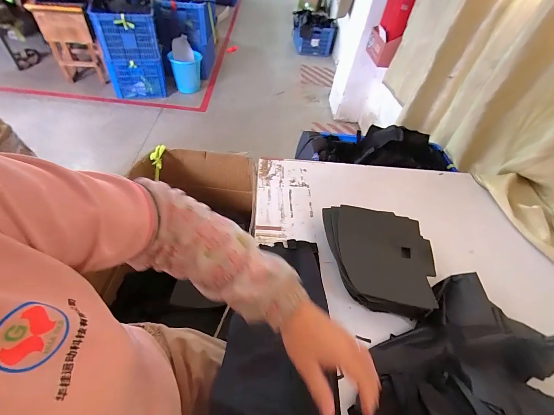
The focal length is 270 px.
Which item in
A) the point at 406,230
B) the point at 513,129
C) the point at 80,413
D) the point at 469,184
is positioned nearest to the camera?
the point at 80,413

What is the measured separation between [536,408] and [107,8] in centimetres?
248.9

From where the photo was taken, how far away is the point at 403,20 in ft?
5.177

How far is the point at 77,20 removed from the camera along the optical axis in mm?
1778

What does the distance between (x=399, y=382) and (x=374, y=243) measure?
0.271 meters

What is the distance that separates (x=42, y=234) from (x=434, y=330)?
23.87 inches

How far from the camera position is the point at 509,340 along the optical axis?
18.35 inches

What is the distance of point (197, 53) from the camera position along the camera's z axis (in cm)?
231.9

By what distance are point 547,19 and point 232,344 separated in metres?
1.170

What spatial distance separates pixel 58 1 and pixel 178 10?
0.759 m

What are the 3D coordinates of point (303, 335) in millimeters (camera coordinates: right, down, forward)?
(31, 148, 317)

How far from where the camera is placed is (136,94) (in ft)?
6.971

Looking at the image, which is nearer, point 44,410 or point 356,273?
point 44,410

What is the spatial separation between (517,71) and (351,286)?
0.899 metres

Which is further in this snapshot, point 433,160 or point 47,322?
point 433,160

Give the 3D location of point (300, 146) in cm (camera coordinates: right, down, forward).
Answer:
(10.1, -25.9, 115.6)

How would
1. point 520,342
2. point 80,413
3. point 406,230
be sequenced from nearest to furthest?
point 80,413 < point 520,342 < point 406,230

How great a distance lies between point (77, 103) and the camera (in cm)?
193.0

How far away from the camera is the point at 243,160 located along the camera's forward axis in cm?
104.9

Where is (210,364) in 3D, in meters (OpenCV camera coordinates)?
(-0.118, 0.279, 0.482)

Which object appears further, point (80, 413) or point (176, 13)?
point (176, 13)

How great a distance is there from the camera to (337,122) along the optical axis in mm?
2311

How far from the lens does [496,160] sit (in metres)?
1.017
